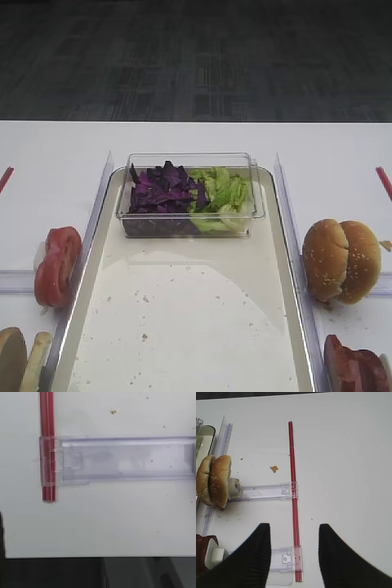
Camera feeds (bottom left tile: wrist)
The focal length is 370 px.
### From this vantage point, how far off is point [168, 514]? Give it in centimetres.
around 30.3 centimetres

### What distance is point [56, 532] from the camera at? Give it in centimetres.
around 30.8 centimetres

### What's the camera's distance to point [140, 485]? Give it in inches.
around 11.7 inches

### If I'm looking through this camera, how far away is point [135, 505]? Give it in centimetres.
around 30.2 centimetres

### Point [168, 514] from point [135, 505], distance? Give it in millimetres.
around 28 millimetres

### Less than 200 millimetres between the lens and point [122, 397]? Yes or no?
no

